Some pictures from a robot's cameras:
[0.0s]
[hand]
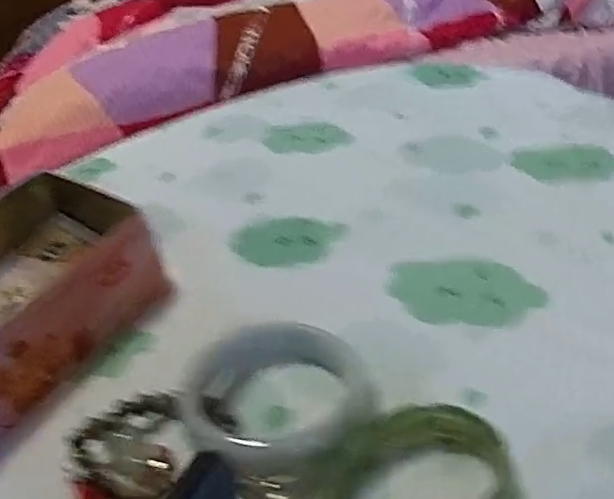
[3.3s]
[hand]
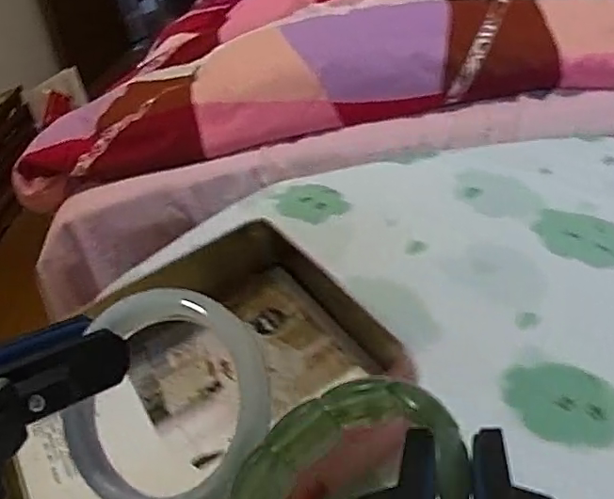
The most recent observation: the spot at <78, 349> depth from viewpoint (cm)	17
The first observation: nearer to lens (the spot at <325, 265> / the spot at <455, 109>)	spot at <325, 265>
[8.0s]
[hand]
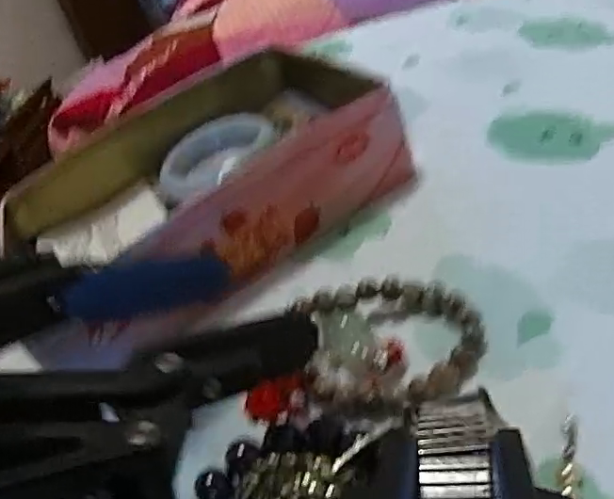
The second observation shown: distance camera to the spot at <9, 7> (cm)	265
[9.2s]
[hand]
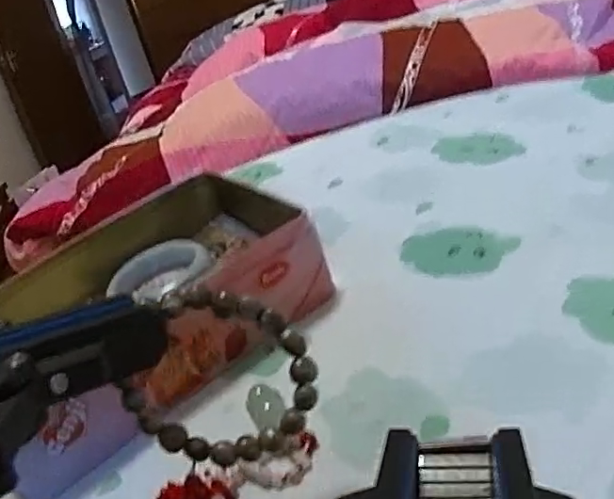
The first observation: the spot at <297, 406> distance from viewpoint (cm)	22
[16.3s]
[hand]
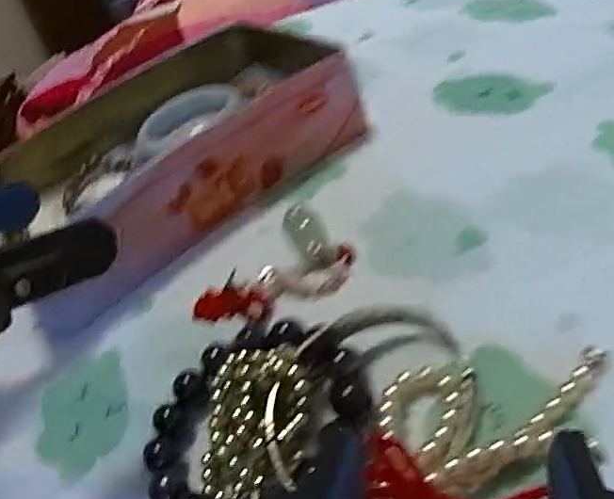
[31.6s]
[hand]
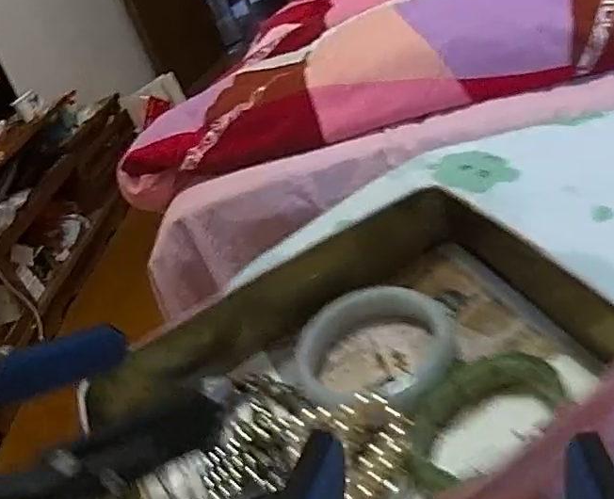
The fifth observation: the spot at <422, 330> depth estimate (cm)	19
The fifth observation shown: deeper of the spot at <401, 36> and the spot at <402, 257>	spot at <401, 36>
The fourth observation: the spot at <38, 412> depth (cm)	13
